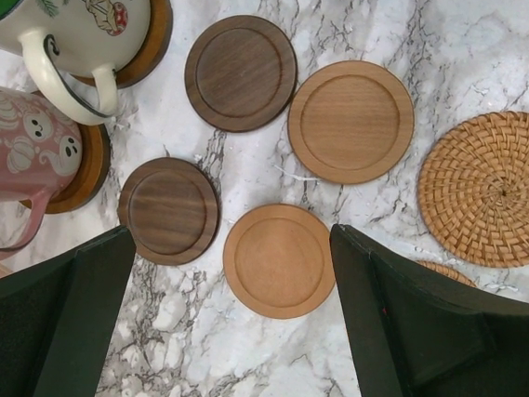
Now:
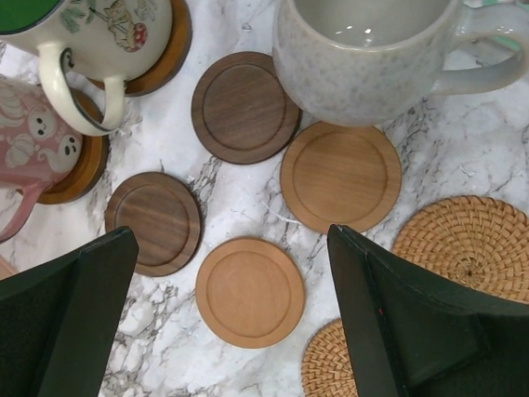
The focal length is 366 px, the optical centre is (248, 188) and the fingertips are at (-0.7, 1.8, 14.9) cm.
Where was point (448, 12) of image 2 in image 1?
out of view
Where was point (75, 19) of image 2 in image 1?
[52, 1]
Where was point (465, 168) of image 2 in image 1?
[477, 87]
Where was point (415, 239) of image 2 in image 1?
[440, 170]
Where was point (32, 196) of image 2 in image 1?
[40, 203]
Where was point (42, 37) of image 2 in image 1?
[21, 25]
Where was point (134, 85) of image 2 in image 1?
[123, 74]
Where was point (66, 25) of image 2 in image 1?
[44, 7]
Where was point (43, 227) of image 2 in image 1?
[58, 238]
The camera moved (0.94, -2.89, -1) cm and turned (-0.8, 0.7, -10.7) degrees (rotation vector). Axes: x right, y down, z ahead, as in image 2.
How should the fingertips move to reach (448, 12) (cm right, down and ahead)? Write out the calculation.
Same point in image 1: out of view, so can't triangulate
Depth: about 15.2 cm
Right of the camera = (x - centre x) * depth / focal length = (448 - 248) * 15.2 / 366 = 8.3 cm
Down from the camera = (y - centre y) * depth / focal length = (12 - 188) * 15.2 / 366 = -7.3 cm
Offset = (right, down, depth) - fingertips = (8.3, -7.3, 15.2) - (-0.7, 1.8, 14.9) = (9.0, -9.1, 0.3) cm
Would the fingertips close on that exact spot? no
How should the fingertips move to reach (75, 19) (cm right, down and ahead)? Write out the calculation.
Same point in image 1: (52, 1)
Lens distortion: small
Without the rotation = (52, 1) rotated by (0.8, -0.7, 10.7) degrees = (84, -41)
Disparity in y = -41 - 19 = -60 px
Pixels from centre = -41 - 188 = -229 px
Depth = (focal length * move down - pixels from centre * move ahead) / disparity = (366 * (-2.89) - (-229) * (-1)) / (-60) = (-1057.74 - 229) / (-60) = -1286.74 / (-60) = 21.4 cm
Right of the camera: about -10.3 cm
Down from the camera: about -10.0 cm
Offset = (right, down, depth) - fingertips = (-10.3, -10.0, 21.4) - (-0.7, 1.8, 14.9) = (-9.6, -11.8, 6.5) cm
Would the fingertips close on that exact spot? no
